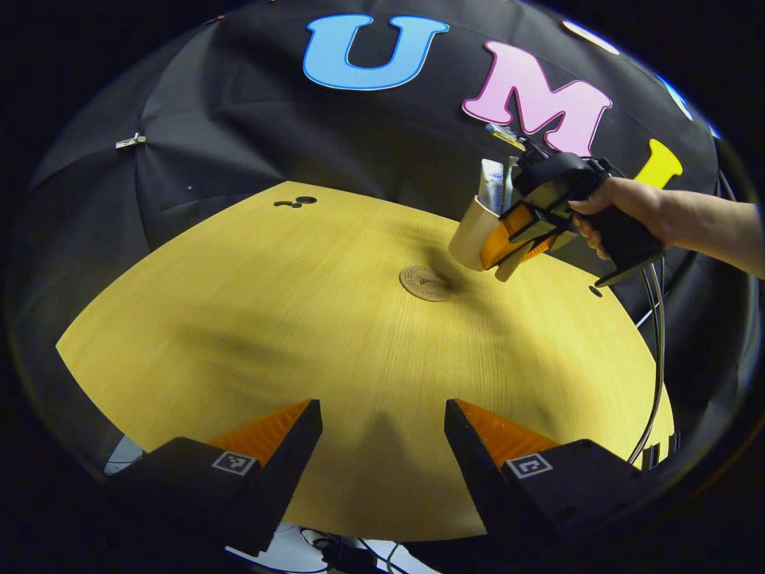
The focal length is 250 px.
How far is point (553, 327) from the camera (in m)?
0.38
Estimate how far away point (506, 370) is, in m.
0.29
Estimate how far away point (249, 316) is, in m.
0.27
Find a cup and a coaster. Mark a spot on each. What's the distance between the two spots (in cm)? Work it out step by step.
Cup: pixel (471, 233), depth: about 31.3 cm
Coaster: pixel (425, 283), depth: about 40.1 cm
Offset in the image plane: about 8.7 cm
Depth offset = 40.1 - 31.3 = 8.8 cm
Straight-line distance = sqrt(offset in the image plane^2 + depth offset^2) = sqrt(8.7^2 + 8.8^2) = 12.4 cm
